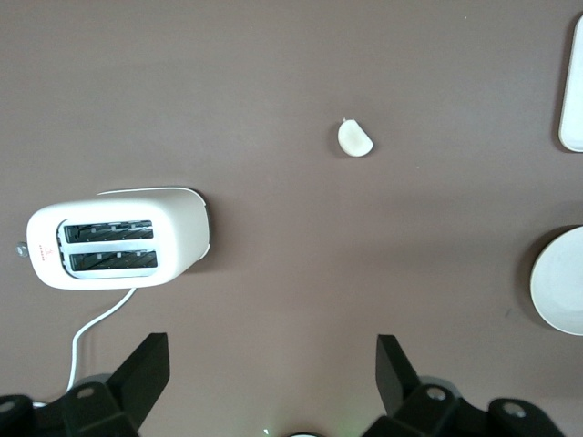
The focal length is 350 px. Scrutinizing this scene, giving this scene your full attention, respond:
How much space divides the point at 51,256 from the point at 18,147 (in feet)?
0.915

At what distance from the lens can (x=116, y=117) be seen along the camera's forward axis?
0.620 meters

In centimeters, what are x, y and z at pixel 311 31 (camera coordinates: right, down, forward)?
(2.8, -31.5, 57.8)

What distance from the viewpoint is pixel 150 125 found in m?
0.619

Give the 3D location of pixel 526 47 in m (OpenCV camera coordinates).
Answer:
(0.375, -0.282, 0.565)

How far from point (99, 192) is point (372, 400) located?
65.3 cm

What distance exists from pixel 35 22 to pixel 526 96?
2.741 ft

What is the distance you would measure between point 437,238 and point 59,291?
0.724 meters

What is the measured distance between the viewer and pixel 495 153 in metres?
0.596

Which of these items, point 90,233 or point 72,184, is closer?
point 90,233

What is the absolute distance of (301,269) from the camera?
0.650 m

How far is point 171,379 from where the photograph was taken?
27.78 inches

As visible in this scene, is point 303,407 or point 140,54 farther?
point 303,407

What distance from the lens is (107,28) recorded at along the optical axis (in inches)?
23.39

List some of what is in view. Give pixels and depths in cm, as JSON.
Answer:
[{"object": "table", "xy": [272, 364], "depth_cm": 68.7}]

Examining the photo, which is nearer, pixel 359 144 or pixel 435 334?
pixel 359 144

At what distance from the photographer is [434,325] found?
0.656m

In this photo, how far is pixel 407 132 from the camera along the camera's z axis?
1.963ft
